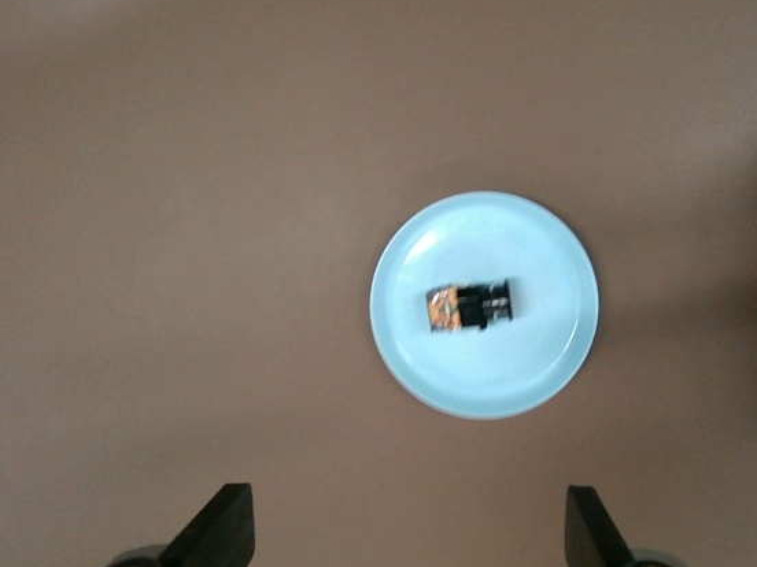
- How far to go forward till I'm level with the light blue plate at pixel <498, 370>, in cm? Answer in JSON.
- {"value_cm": 29}
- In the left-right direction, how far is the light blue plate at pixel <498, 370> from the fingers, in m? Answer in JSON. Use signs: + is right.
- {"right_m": 0.06}
